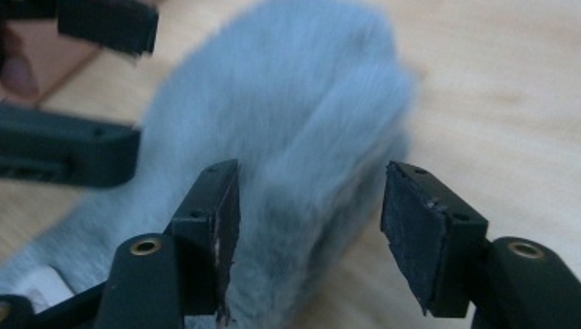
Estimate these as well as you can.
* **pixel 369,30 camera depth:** 15.2 cm
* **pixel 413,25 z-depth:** 23.2 cm
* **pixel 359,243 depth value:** 16.0 cm
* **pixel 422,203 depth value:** 8.0 cm
